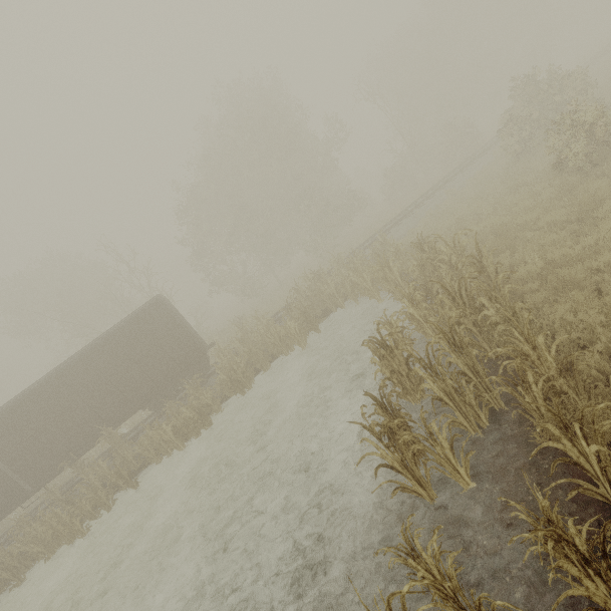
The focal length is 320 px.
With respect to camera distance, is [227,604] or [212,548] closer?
[227,604]

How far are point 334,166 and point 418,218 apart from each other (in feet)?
44.0

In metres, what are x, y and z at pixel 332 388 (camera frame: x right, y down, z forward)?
(0.83, 2.53, 9.74)

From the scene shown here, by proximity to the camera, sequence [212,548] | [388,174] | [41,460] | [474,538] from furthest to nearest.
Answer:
[388,174] → [41,460] → [212,548] → [474,538]

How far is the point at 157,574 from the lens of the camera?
310 inches

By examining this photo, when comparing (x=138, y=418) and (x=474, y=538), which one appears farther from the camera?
(x=138, y=418)

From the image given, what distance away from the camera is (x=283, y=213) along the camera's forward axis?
27.3 meters

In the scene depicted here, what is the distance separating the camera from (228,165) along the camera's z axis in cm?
2583

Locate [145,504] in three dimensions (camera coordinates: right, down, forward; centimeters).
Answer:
(-570, 710, 1161)

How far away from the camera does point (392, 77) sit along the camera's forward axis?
113 feet

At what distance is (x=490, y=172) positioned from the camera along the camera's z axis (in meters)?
16.7

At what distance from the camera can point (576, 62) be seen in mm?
33210

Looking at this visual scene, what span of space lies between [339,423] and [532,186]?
11.1m

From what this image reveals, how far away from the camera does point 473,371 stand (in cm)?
521

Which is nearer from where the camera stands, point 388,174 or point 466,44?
point 388,174

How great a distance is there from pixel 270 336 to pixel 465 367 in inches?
393

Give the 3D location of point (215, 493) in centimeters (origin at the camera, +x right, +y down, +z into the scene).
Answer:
(-257, 535, 922)

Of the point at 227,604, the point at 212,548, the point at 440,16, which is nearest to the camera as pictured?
the point at 227,604

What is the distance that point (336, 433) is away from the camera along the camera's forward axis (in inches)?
306

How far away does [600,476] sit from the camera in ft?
10.4
